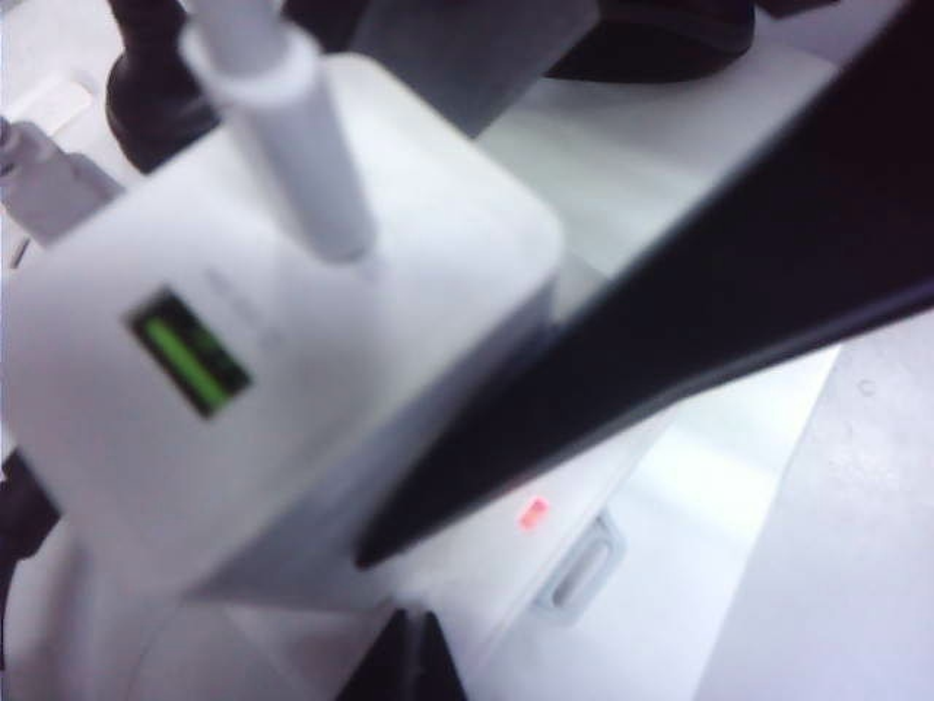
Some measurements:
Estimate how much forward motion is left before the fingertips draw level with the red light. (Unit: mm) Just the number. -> 34
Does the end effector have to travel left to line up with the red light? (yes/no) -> No.
